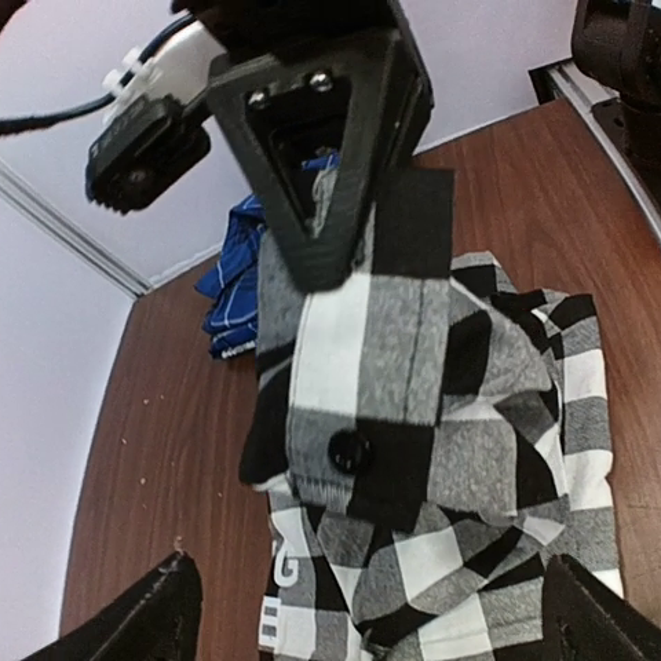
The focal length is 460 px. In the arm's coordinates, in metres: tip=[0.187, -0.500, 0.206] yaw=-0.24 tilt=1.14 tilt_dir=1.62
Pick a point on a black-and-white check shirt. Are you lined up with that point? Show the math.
Black-and-white check shirt: pixel (428, 450)
Spot straight below the gripper: (543, 608)
Offset right in the image ≈ 0.013 m (measured in the arm's xy plane; from this camera angle, the point appears left of the landing spot)
Offset up in the image ≈ 0.032 m
Image right, in the arm's axes = (cos(yaw), sin(yaw)) = (cos(-0.24), sin(-0.24)) = (0.971, -0.238)
Image up, in the arm's axes = (-sin(yaw), cos(yaw)) = (0.238, 0.971)
Move = offset right × image right + offset up × image up = 0.013 × (0.971, -0.238) + 0.032 × (0.238, 0.971) = (0.020, 0.028) m
Goal = tip + move = (0.187, -0.500) + (0.020, 0.028) = (0.207, -0.472) m
Distance to move = √(0.020² + 0.028²) = 0.034 m
Lined up (within 0.02 m)? 0.034 ≥ 0.02, so no
